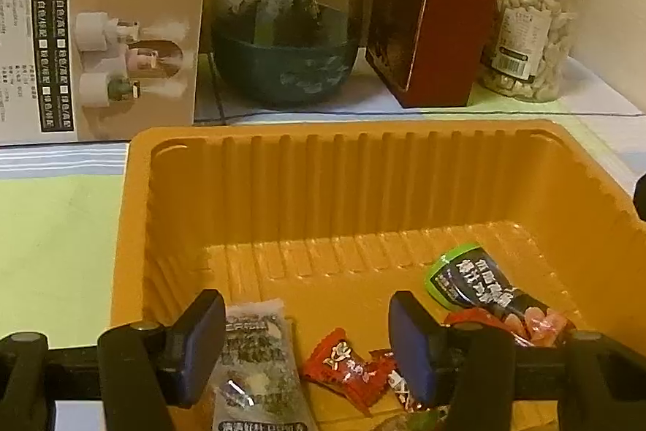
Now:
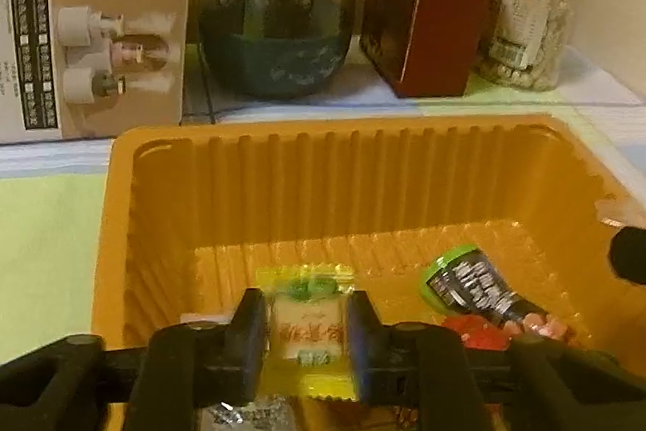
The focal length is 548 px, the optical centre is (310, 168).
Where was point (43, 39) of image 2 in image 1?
[61, 44]
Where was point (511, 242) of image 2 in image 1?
[512, 243]
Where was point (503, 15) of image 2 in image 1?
[506, 27]
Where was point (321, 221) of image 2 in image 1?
[330, 220]
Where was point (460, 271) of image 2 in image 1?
[463, 268]
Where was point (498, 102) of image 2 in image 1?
[500, 111]
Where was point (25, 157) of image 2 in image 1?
[40, 158]
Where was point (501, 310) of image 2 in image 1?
[503, 304]
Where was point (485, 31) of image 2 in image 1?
[488, 42]
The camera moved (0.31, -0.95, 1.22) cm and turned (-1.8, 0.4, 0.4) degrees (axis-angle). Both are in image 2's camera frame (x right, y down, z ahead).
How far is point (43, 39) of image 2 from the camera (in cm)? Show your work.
Match in image 1: (61, 44)
Lens distortion: too large to triangulate
Depth by eye ≈ 32.0 cm
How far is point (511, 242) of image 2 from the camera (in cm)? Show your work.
Match in image 1: (512, 243)
Lens distortion: too large to triangulate
Depth by eye ≈ 32.8 cm
